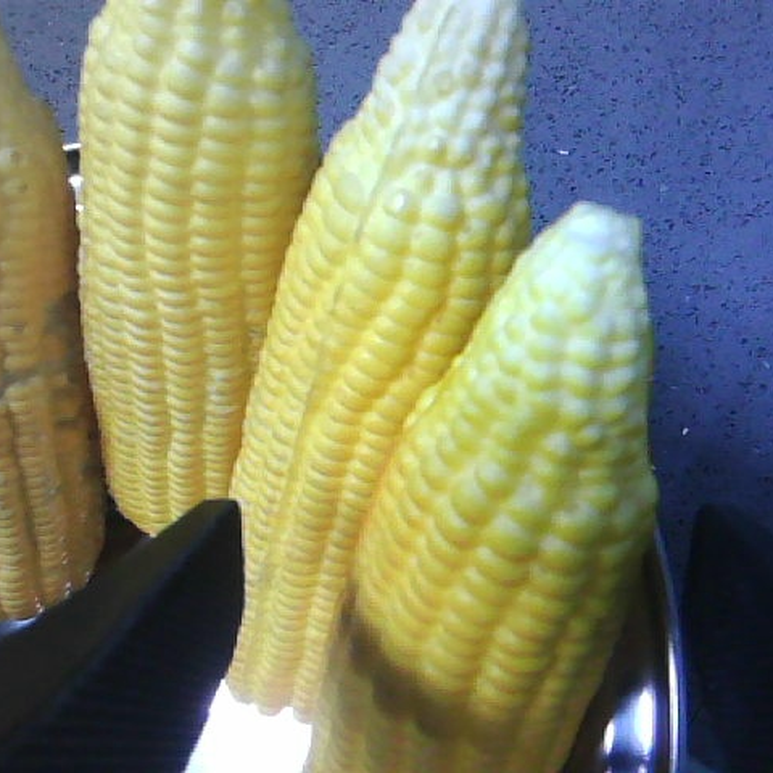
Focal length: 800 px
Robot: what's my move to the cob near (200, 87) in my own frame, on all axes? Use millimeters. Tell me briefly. About 43 millimeters left, 66 millimeters up and 35 millimeters forward.
